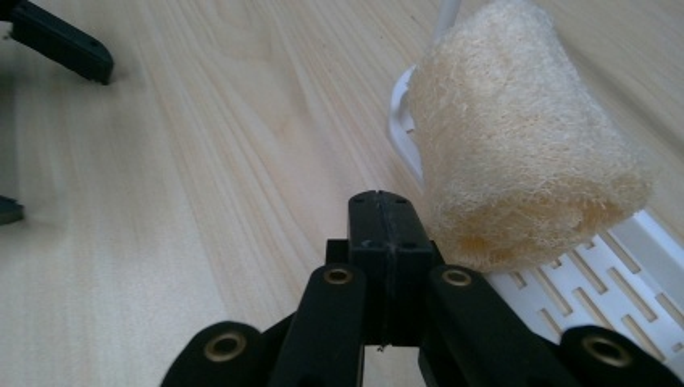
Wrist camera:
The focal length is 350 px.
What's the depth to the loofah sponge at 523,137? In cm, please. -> 9.6 cm
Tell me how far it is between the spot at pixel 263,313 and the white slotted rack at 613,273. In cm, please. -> 14.1 cm
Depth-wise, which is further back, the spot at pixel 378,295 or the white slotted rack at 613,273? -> The white slotted rack at 613,273
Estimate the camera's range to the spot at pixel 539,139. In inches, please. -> 3.7 in
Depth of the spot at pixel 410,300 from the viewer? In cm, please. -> 7.6 cm
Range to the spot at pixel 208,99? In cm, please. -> 18.7 cm
